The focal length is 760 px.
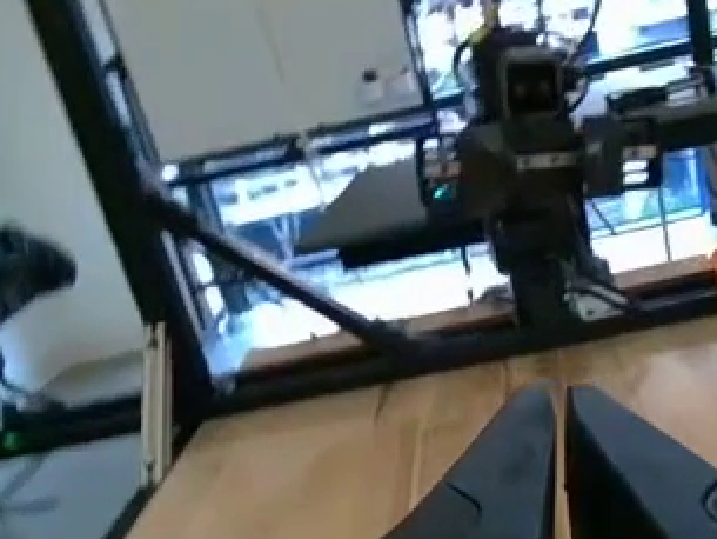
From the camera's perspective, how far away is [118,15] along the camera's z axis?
10.974 feet

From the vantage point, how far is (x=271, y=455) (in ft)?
2.243

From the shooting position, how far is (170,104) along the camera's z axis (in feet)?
11.207

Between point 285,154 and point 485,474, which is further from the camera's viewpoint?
point 285,154

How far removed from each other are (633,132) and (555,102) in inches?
2.47

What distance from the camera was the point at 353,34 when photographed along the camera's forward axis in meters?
3.206

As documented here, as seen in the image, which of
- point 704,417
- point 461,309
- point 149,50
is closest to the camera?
point 704,417

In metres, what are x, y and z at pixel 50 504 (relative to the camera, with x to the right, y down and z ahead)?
(-0.968, 0.756, 2.641)

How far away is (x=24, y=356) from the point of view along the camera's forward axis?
368.3cm

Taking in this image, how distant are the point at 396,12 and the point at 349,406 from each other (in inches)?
106.63

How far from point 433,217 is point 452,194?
54.6 cm

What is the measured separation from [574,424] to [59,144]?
373.4cm

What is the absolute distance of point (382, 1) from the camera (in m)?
3.160

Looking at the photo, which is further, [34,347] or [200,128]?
[34,347]

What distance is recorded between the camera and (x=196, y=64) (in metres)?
3.340

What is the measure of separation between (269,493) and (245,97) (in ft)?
9.496

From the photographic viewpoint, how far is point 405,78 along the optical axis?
3235 mm

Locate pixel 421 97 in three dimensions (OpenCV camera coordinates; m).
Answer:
(0.278, -0.723, 3.253)

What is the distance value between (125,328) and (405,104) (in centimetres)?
164.5

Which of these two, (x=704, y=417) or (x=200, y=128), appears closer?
(x=704, y=417)

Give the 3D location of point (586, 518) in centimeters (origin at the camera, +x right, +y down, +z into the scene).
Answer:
(2.7, 2.9, 8.6)

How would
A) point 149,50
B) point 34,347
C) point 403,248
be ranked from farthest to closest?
point 34,347 → point 149,50 → point 403,248

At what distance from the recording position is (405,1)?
3.171 m
